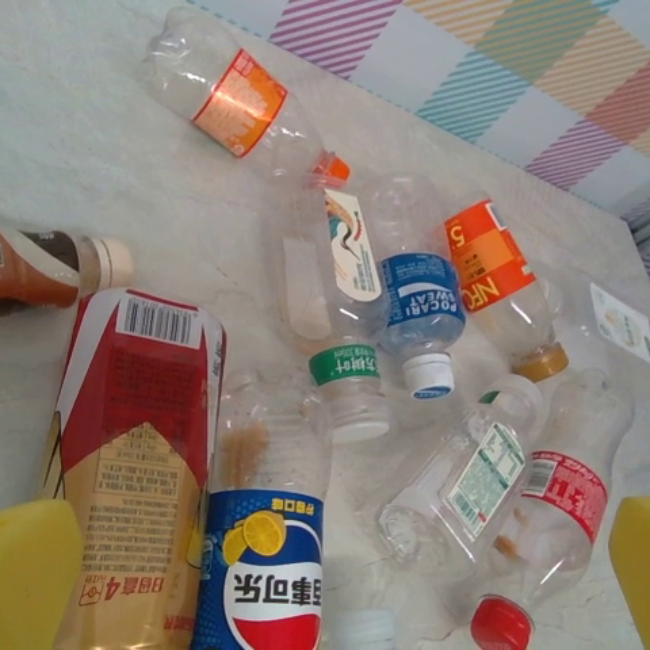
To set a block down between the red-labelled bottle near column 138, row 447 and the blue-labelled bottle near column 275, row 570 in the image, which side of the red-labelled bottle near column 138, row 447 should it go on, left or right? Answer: right
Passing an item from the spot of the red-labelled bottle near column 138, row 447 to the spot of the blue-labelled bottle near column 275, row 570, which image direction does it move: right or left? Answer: right
